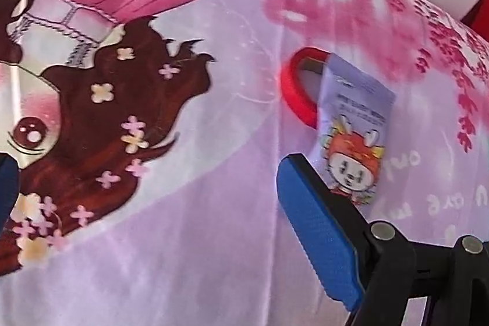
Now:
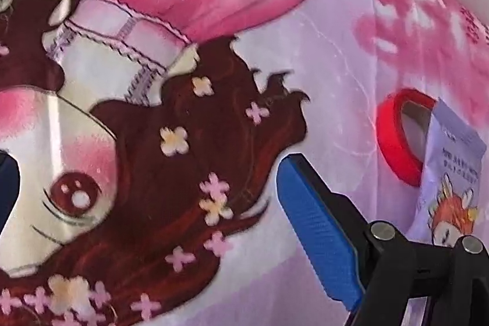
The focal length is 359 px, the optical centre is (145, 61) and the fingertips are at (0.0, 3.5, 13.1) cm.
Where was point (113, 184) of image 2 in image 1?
[57, 124]
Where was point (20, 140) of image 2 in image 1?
out of view
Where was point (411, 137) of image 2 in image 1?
[308, 86]
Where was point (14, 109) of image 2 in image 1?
out of view
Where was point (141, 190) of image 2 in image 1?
[77, 128]
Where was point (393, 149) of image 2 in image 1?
[292, 97]
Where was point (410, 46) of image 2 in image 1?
[321, 16]
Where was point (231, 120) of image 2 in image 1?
[147, 77]
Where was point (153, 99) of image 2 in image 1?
[87, 64]
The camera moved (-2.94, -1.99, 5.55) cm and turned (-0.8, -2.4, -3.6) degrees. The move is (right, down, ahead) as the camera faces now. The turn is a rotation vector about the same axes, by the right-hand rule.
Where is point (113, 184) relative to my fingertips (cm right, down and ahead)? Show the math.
In image 1: (57, 124)
Lens distortion: small
With the camera's turn undone = (57, 124) rotated by (0.8, 2.4, 3.6) degrees = (69, 113)
Parallax in y = 113 − 184 = -71 px
Pixels from centre = 113 − 61 = 52 px
Depth = (focal length × move down − pixels from centre × move ahead) / parallax = (359 × (-1.99) − 52 × 5.55) / (-71) = (-714.41 − 288.6) / (-71) = -1003.01 / (-71) = 14.1 cm
Right of the camera ≈ -1.3 cm
Down from the camera ≈ 5.0 cm
From the fingertips = (right, down, depth) − fingertips = (-1.3, 5.0, 14.1) − (0.0, 3.5, 13.1) = (-1.3, 1.5, 1.0) cm
Between the fingers? no
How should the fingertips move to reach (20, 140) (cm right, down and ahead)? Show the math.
In image 1: out of view, so can't triangulate
Depth by eye ≈ 14.2 cm
Right of the camera ≈ -5.3 cm
Down from the camera ≈ 3.3 cm
From the fingertips = (right, down, depth) − fingertips = (-5.3, 3.3, 14.2) − (0.0, 3.5, 13.1) = (-5.3, -0.2, 1.1) cm
Between the fingers? no
